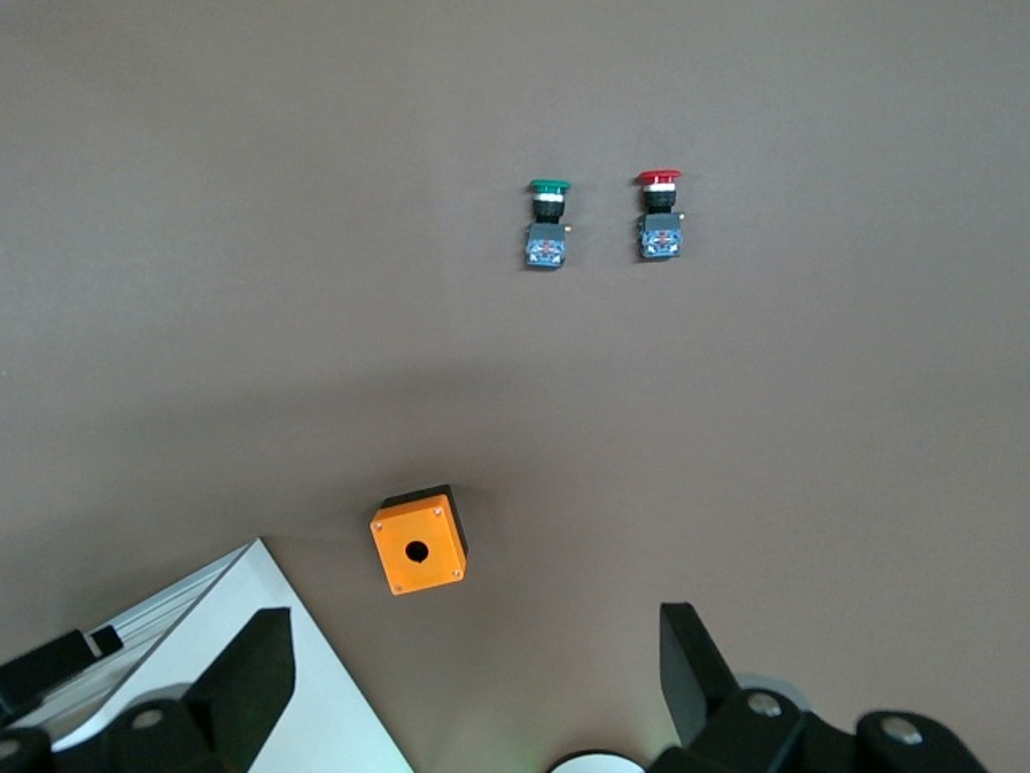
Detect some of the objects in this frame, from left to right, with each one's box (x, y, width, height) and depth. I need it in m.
white panel: [55, 541, 355, 232], 0.603 m
orange box: [370, 485, 97, 111], 0.592 m

